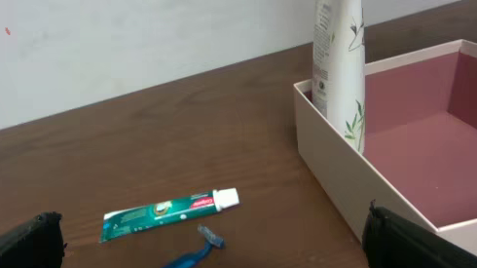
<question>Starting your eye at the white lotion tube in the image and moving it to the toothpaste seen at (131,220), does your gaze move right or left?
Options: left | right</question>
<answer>left</answer>
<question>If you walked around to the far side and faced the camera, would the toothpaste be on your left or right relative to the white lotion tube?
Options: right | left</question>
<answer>right</answer>
